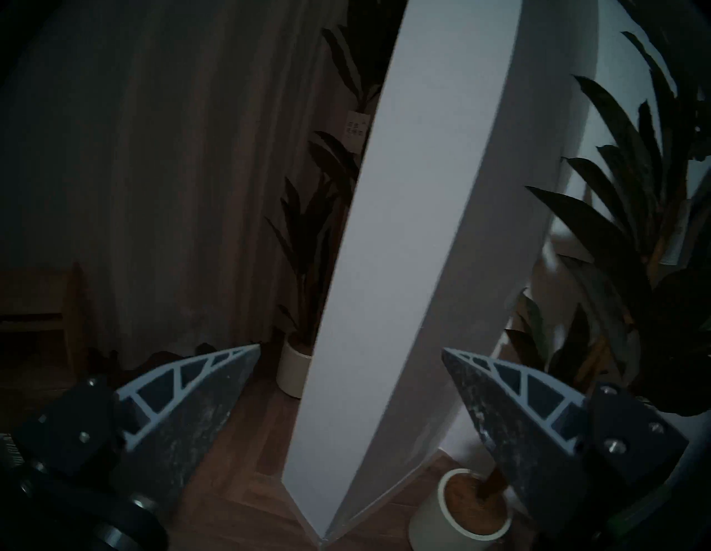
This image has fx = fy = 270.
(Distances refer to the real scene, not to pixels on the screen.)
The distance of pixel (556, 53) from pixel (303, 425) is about 91 cm.
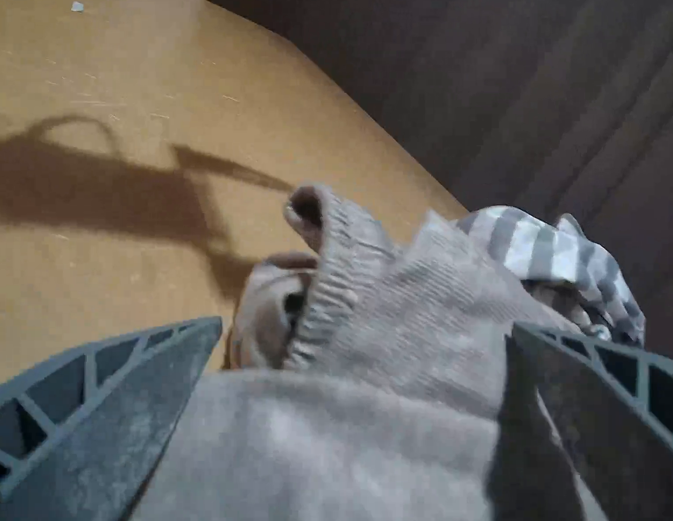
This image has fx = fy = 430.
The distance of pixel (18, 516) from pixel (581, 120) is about 112 cm.
